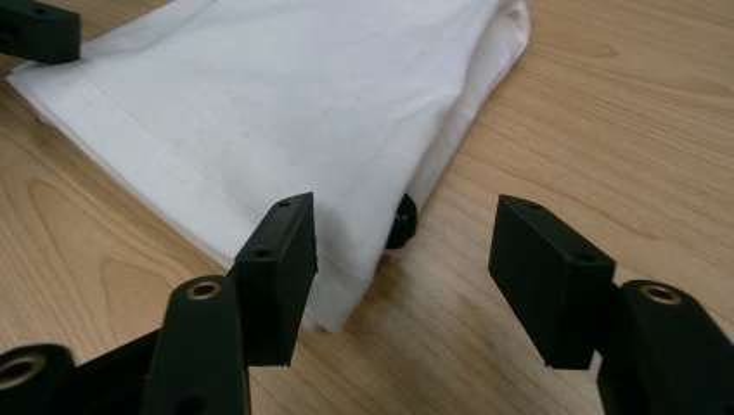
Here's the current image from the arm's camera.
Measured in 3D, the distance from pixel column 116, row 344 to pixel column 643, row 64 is 246 mm.
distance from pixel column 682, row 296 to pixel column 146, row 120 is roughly 159 mm
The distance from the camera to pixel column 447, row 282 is 124 mm.
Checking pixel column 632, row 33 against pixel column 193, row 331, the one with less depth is pixel column 193, row 331.
